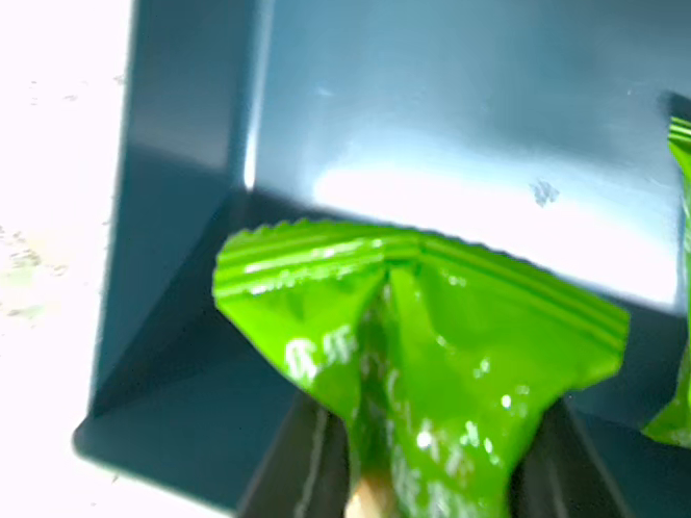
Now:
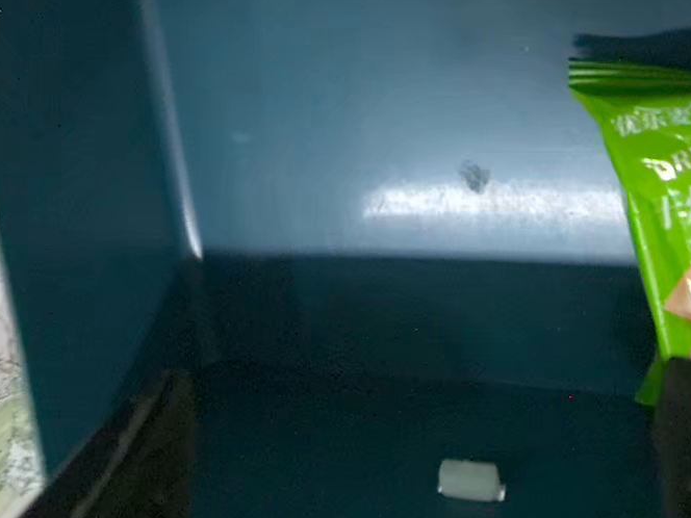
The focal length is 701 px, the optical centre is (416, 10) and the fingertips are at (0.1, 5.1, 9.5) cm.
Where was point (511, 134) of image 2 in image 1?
[590, 165]
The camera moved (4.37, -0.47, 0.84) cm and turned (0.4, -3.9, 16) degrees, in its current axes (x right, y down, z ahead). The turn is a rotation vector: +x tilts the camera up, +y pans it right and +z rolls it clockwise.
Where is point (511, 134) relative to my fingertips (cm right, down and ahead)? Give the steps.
In image 1: (590, 165)
Lens distortion: small
With the camera's turn undone = (590, 165) rotated by (-0.4, 3.9, -16) degrees = (679, 112)
Shift in x = 679 - 511 = 168 px
Pixels from centre = 679 - 416 = 263 px
Depth = (focal length * move right - pixels from centre * move ahead) / shift = (701 * 4.37 - 263 * 0.84) / 168 = (3063.37 - 220.92) / 168 = 2842.45 / 168 = 16.9 cm
Right of the camera ≈ 2.3 cm
Down from the camera ≈ 2.8 cm
From the fingertips = (right, down, depth) - fingertips = (2.3, 2.8, 16.9) - (0.1, 5.1, 9.5) = (2.2, -2.3, 7.4) cm
Between the fingers? no
